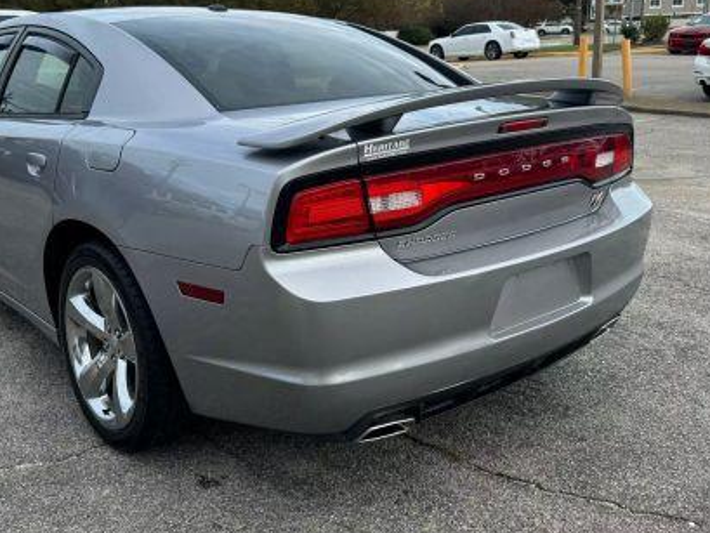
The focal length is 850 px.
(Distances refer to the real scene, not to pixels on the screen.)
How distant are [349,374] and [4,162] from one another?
1.89 metres

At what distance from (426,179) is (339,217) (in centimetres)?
28

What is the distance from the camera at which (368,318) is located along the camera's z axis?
2265mm

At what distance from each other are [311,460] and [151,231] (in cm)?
99

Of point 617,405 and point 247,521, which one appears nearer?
point 247,521

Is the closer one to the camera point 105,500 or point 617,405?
point 105,500

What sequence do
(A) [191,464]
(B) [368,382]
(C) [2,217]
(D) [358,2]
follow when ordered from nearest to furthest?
(B) [368,382]
(A) [191,464]
(C) [2,217]
(D) [358,2]

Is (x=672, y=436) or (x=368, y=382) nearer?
(x=368, y=382)

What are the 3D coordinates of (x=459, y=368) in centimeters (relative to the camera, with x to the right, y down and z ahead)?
(30, 29, 245)

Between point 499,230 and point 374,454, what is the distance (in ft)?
3.11

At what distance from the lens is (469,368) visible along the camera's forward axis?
8.13 feet

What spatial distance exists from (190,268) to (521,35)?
107 ft

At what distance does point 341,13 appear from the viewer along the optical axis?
43387mm

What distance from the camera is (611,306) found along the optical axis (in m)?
2.99

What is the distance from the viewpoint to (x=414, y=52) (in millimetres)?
3956

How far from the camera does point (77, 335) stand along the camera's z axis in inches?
122

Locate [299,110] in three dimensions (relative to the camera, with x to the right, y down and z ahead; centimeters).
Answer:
(-19, -53, 287)

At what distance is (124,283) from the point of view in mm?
2684

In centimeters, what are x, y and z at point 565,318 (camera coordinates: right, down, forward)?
(67, 16, 274)

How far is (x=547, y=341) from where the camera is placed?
2701 millimetres

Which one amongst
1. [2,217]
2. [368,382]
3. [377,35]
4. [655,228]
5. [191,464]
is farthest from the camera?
[655,228]

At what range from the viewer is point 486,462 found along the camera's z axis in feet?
9.60

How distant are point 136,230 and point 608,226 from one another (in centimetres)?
157
